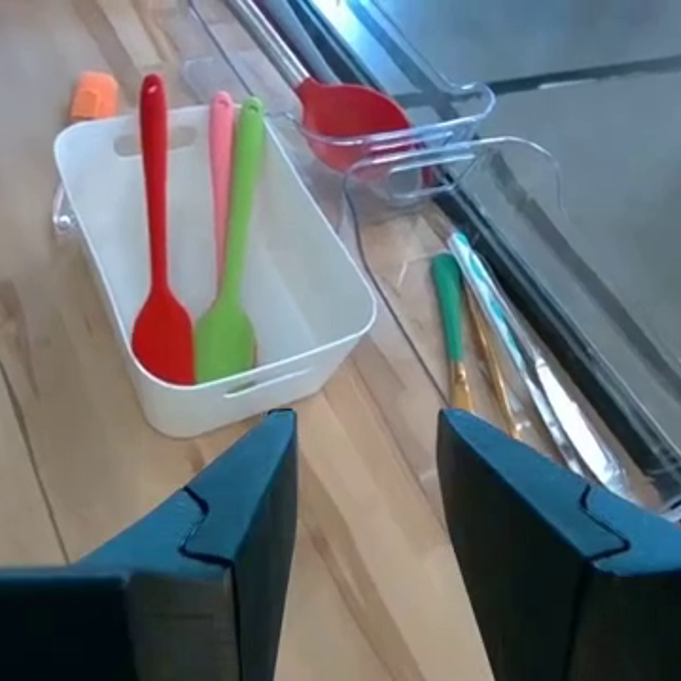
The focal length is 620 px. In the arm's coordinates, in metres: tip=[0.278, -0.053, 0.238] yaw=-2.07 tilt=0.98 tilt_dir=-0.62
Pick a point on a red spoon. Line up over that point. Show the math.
Red spoon: pixel (163, 350)
Where the gripper would land: (258, 647)
Error right in the image ≈ -0.069 m
Error up in the image ≈ 0.153 m
Image right, in the arm's axes = (cos(yaw), sin(yaw)) = (cos(-2.07), sin(-2.07)) = (-0.479, -0.878)
Image up, in the arm's axes = (-sin(yaw), cos(yaw)) = (0.878, -0.479)
Move = error right * image right + error up * image up = -0.069 * (-0.479, -0.878) + 0.153 * (0.878, -0.479) = (0.167, -0.013) m
Goal = tip + move = (0.278, -0.053) + (0.167, -0.013) = (0.445, -0.066) m
Distance to move = sqrt(0.167^2 + (-0.013)^2) = 0.168 m
Lined up before moving (within 0.02 m)? 0.168 >= 0.02, so no
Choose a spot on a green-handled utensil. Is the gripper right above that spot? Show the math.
Green-handled utensil: pixel (226, 343)
Where the gripper would land: (258, 647)
Error right in the image ≈ -0.033 m
Error up in the image ≈ 0.162 m
Image right, in the arm's axes = (cos(yaw), sin(yaw)) = (cos(-2.07), sin(-2.07)) = (-0.479, -0.878)
Image up, in the arm's axes = (-sin(yaw), cos(yaw)) = (0.878, -0.479)
Move = error right * image right + error up * image up = -0.033 * (-0.479, -0.878) + 0.162 * (0.878, -0.479) = (0.158, -0.049) m
Goal = tip + move = (0.278, -0.053) + (0.158, -0.049) = (0.436, -0.102) m
Distance to move = sqrt(0.158^2 + (-0.049)^2) = 0.165 m
Lined up (within 0.02 m)? 0.165 >= 0.02, so no
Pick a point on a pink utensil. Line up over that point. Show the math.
Pink utensil: pixel (222, 103)
Where the gripper would land: (258, 647)
Error right in the image ≈ -0.052 m
Error up in the image ≈ 0.313 m
Image right, in the arm's axes = (cos(yaw), sin(yaw)) = (cos(-2.07), sin(-2.07)) = (-0.479, -0.878)
Image up, in the arm's axes = (-sin(yaw), cos(yaw)) = (0.878, -0.479)
Move = error right * image right + error up * image up = -0.052 * (-0.479, -0.878) + 0.313 * (0.878, -0.479) = (0.300, -0.104) m
Goal = tip + move = (0.278, -0.053) + (0.300, -0.104) = (0.578, -0.157) m
Distance to move = sqrt(0.300^2 + (-0.104)^2) = 0.318 m
Lined up before moving (within 0.02 m)? 0.318 >= 0.02, so no
